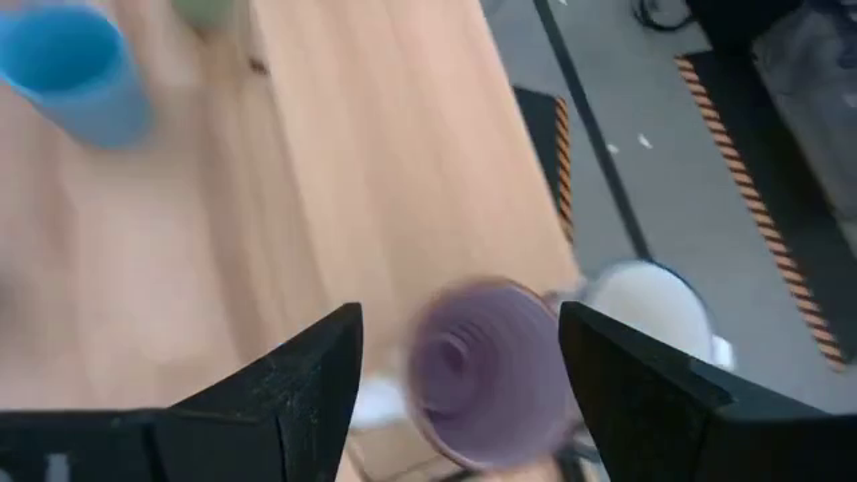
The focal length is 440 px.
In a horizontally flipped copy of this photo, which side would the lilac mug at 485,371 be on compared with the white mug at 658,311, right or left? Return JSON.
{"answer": "right"}
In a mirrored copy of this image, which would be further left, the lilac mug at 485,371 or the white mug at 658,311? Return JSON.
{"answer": "the white mug"}
